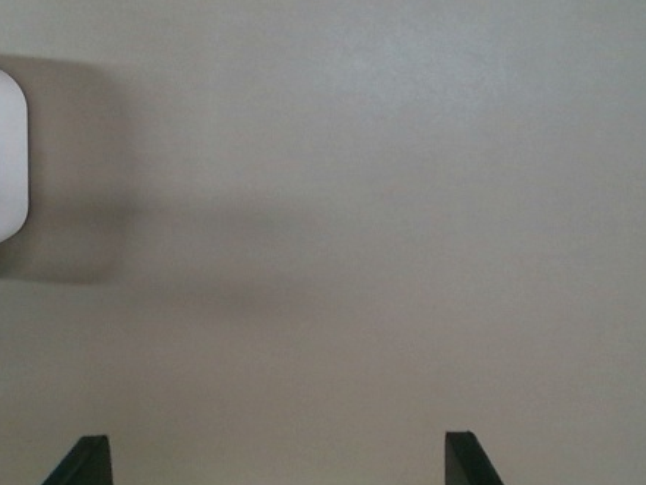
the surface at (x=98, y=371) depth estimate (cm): 70.0
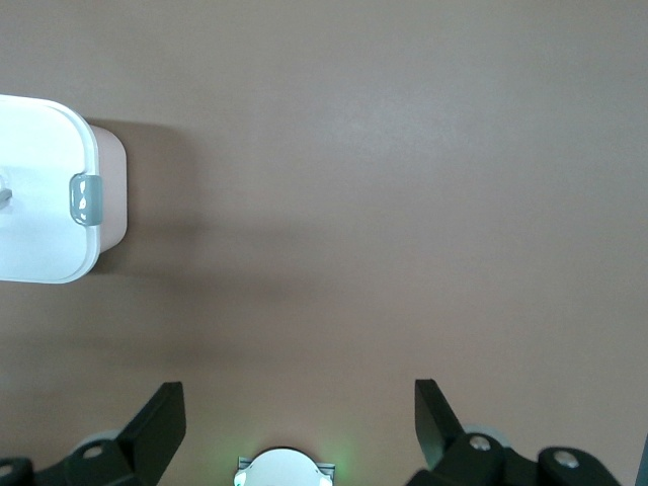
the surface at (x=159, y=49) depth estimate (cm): 60.5
